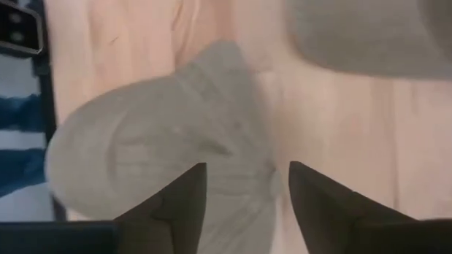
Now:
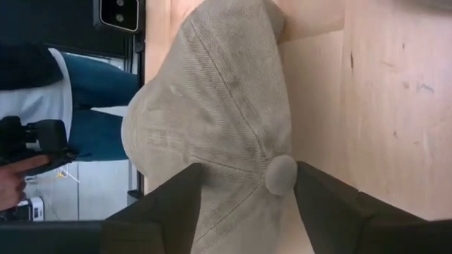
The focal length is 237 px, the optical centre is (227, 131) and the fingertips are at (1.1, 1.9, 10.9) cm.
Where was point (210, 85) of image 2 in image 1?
[220, 125]
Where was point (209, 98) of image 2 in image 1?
[219, 131]
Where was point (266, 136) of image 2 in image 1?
[266, 158]
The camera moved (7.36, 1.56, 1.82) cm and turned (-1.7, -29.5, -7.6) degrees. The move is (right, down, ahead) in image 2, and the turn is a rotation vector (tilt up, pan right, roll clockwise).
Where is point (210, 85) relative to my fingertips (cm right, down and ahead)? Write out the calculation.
Match in image 1: (220, 125)
Lens distortion: small
With the camera's turn undone = (220, 125) rotated by (1.7, 29.5, 7.6) degrees = (353, 125)
Parallax in x = 353 - 210 = 143 px
Pixels from centre = 353 - 227 = 126 px
Depth = (focal length * move right - pixels from centre * move ahead) / parallax = (237 * 7.36 - 126 * 1.82) / 143 = (1744.32 - 229.32) / 143 = 1515 / 143 = 10.6 cm
Right of the camera = (x - centre x) * depth / focal length = (210 - 227) * 10.6 / 237 = -0.8 cm
Down from the camera = (y - centre y) * depth / focal length = (85 - 131) * 10.6 / 237 = -2.1 cm
Offset = (right, down, depth) - fingertips = (-0.8, -2.1, 10.6) - (1.1, 1.9, 10.9) = (-1.9, -4.0, -0.3) cm
Between the fingers? no
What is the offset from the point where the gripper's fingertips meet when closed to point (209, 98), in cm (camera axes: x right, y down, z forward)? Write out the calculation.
Match in image 1: (219, 131)
Lens distortion: small
With the camera's turn undone = (219, 131) rotated by (1.7, 29.5, 7.6) degrees = (351, 131)
Parallax in x = 351 - 209 = 142 px
Pixels from centre = 351 - 227 = 124 px
Depth = (focal length * move right - pixels from centre * move ahead) / parallax = (237 * 7.36 - 124 * 1.82) / 142 = (1744.32 - 225.68) / 142 = 1518.64 / 142 = 10.7 cm
Right of the camera = (x - centre x) * depth / focal length = (209 - 227) * 10.7 / 237 = -0.8 cm
Down from the camera = (y - centre y) * depth / focal length = (98 - 131) * 10.7 / 237 = -1.5 cm
Offset = (right, down, depth) - fingertips = (-0.8, -1.5, 10.7) - (1.1, 1.9, 10.9) = (-1.9, -3.4, -0.2) cm
Between the fingers? no
